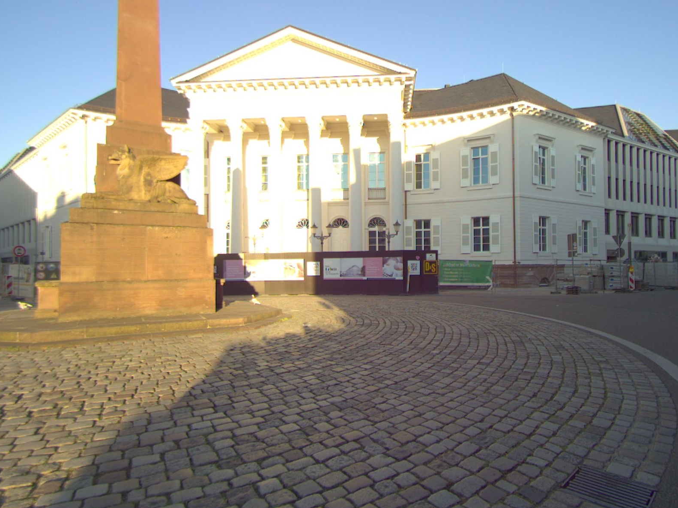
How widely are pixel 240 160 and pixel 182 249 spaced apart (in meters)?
27.5

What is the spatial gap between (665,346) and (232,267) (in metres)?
23.0

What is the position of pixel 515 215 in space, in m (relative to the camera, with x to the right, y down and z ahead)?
(13.04, -2.73, 30.54)

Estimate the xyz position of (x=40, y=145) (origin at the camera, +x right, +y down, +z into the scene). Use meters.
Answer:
(-27.45, -9.57, 40.07)

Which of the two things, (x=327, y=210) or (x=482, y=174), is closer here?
(x=482, y=174)

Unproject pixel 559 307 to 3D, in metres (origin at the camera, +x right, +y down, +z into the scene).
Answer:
(7.25, 1.68, 13.56)

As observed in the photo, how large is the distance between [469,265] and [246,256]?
13720 millimetres

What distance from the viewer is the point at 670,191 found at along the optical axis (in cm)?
4358

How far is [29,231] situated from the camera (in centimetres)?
4460

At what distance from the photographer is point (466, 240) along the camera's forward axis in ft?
106

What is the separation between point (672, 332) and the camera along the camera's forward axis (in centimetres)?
850

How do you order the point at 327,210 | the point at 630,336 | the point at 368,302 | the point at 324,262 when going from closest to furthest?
the point at 630,336 → the point at 368,302 → the point at 324,262 → the point at 327,210

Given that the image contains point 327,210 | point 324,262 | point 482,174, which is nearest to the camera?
point 324,262

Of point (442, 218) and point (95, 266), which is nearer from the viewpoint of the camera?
point (95, 266)

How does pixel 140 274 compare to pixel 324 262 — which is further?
pixel 324 262

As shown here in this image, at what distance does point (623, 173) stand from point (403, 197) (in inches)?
884

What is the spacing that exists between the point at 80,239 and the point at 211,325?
303cm

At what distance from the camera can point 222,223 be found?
116 feet

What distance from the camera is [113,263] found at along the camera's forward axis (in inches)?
343

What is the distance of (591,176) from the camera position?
116ft

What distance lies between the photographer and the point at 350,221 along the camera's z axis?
3054 centimetres

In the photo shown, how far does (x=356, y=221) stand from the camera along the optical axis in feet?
100

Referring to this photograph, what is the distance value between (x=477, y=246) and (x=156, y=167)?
27.3 m
